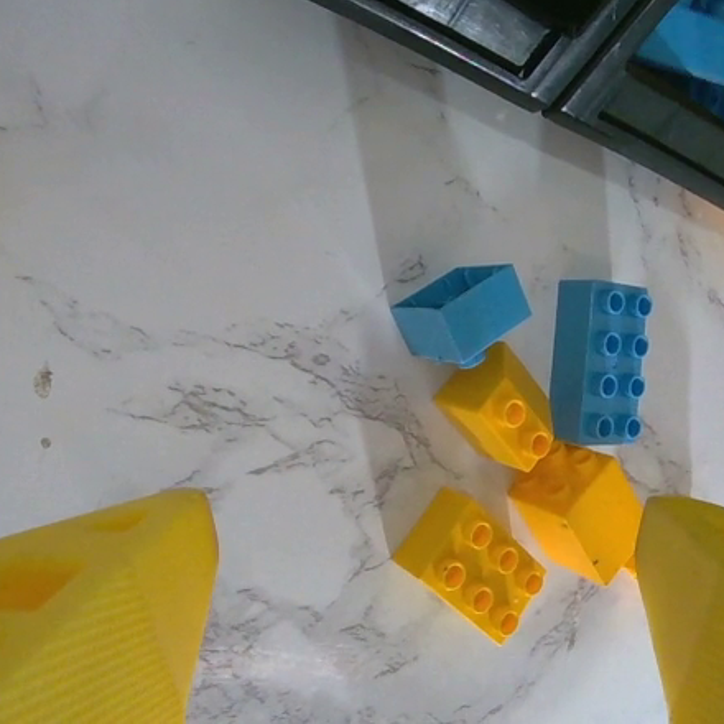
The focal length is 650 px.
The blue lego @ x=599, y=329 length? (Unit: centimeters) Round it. I make the blue lego @ x=599, y=329 about 6 cm.
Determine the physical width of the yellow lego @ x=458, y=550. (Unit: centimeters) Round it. 3 cm, roughly.
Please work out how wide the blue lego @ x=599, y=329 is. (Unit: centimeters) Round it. It measures about 4 cm.
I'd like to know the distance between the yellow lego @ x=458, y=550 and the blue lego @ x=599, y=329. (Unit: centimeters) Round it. Approximately 10 cm.
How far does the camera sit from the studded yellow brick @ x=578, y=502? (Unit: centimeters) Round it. 23 cm from the camera.
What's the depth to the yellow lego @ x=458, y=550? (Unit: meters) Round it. Approximately 0.22 m.
